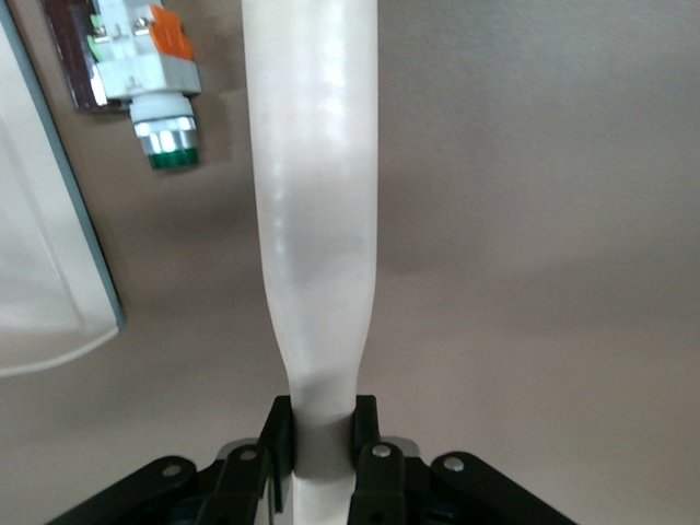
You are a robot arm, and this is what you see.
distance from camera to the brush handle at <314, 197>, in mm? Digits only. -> 138
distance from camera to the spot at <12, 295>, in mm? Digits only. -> 247
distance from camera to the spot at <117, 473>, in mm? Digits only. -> 302
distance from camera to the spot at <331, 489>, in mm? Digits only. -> 160
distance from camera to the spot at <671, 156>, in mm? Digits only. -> 196
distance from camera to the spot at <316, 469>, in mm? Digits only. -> 159
